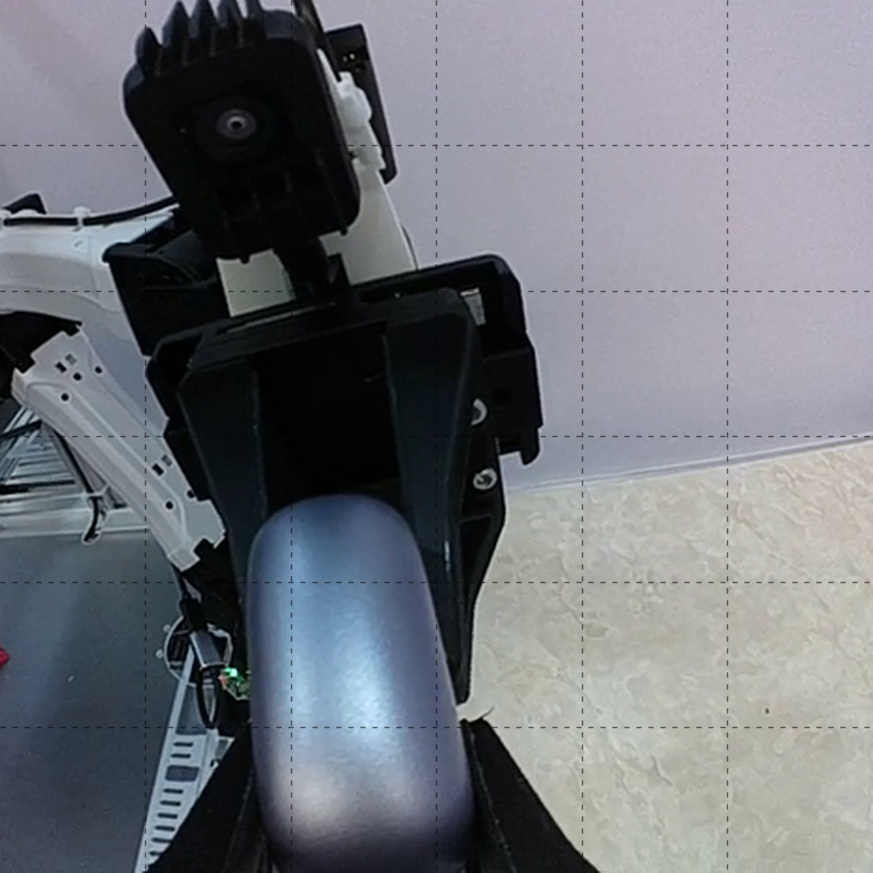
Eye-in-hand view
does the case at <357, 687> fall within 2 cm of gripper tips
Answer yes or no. No
